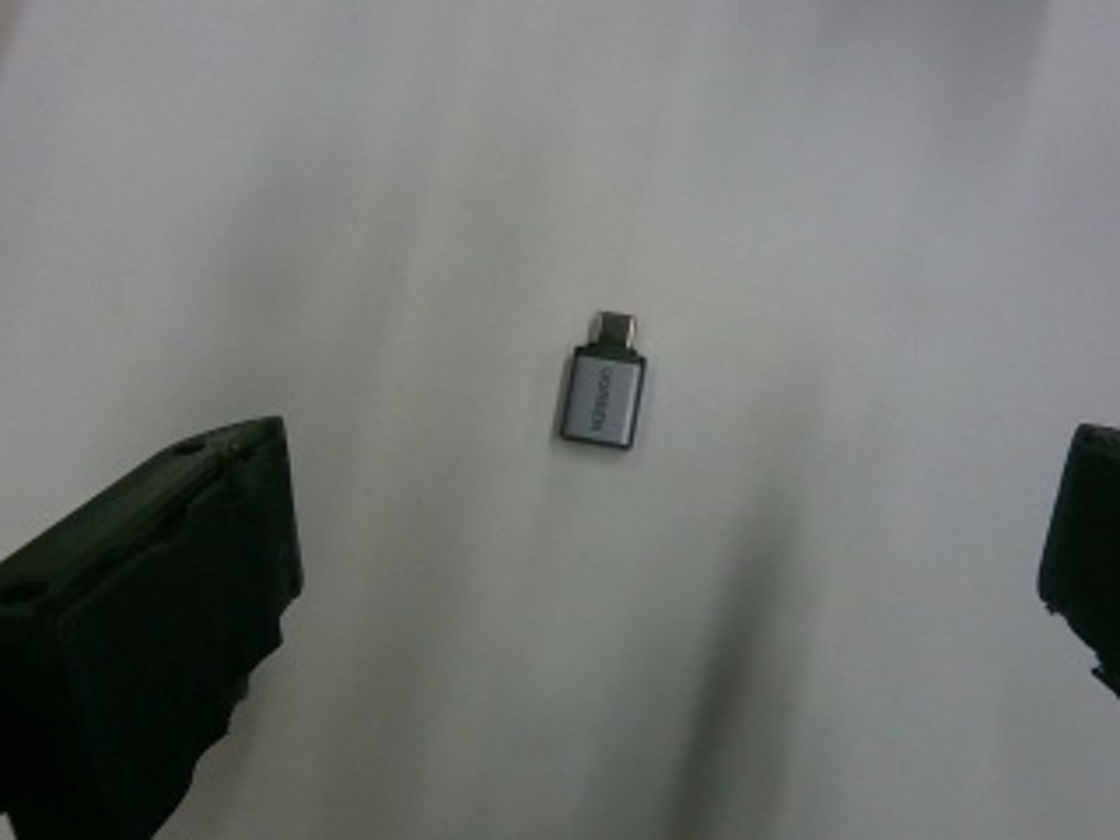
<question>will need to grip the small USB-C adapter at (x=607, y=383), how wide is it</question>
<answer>1.4 cm</answer>
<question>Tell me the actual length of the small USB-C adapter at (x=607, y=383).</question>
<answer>2.5 cm</answer>
